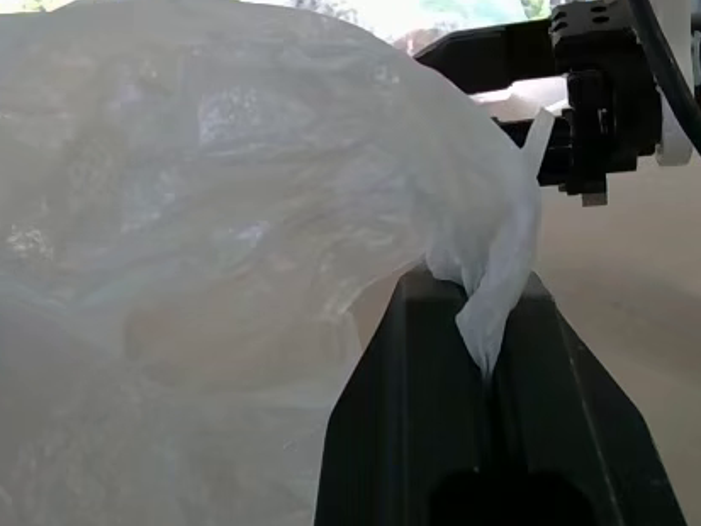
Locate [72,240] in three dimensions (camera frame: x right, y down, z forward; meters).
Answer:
(-0.047, -0.004, 0.117)

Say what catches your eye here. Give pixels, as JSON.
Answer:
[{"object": "film", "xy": [493, 279]}]

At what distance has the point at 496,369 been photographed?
0.210 ft

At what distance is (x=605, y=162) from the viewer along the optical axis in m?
0.214

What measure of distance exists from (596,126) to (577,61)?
0.021 meters

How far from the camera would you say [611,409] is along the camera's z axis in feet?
0.204

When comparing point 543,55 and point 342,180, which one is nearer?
point 342,180

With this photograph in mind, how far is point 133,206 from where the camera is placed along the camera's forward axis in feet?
0.376

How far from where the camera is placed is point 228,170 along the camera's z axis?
0.367ft

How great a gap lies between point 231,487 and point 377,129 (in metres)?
0.062

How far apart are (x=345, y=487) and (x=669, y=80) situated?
13.6 cm

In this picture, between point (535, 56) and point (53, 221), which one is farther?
point (535, 56)

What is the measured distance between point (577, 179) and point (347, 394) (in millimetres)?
173

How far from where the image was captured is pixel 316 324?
0.376 ft

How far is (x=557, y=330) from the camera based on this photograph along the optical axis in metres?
0.067

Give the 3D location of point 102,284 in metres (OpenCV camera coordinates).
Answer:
(-0.042, 0.003, 0.117)

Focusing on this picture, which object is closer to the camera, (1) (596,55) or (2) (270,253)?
(2) (270,253)

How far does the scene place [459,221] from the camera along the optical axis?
0.085m
